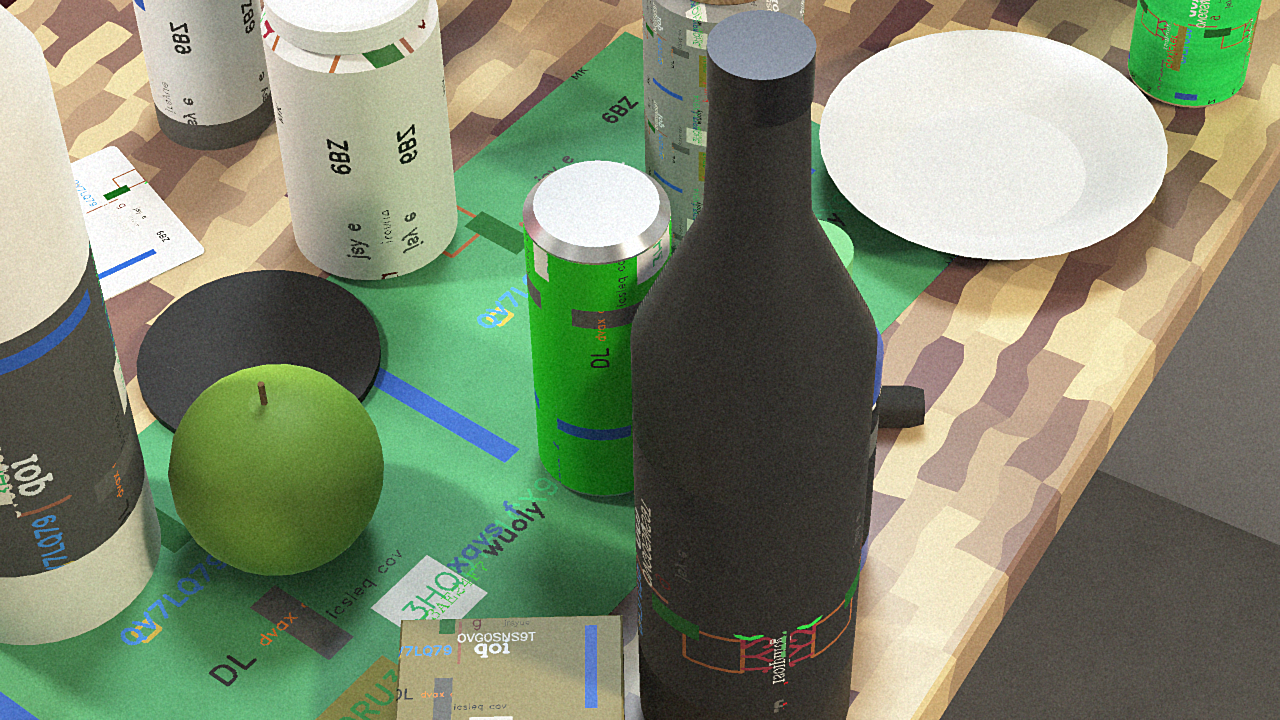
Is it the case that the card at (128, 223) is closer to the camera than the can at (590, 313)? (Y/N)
N
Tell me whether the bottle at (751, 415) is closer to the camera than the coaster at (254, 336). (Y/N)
Y
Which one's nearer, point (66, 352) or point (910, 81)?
point (66, 352)
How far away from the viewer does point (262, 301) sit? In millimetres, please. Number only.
1026
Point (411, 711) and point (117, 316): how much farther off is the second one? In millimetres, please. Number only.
176
